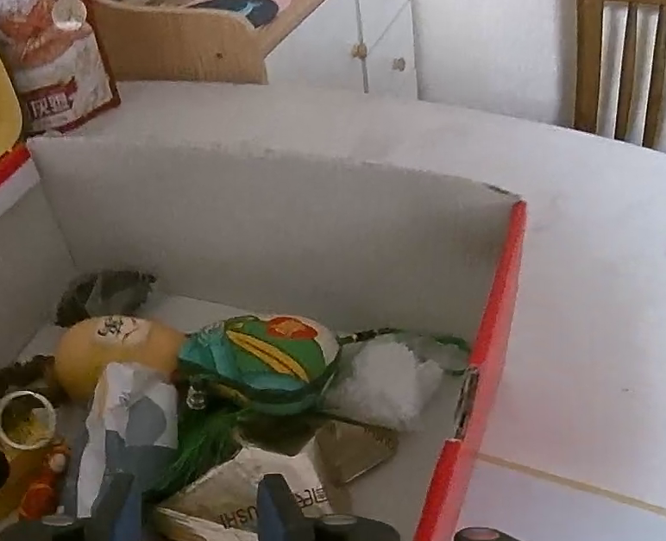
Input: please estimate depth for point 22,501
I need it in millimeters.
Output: About 267 millimetres from the camera.
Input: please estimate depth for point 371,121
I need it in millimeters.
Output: About 531 millimetres from the camera.
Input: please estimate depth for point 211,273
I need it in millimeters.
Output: About 367 millimetres from the camera.
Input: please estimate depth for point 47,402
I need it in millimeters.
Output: About 290 millimetres from the camera.
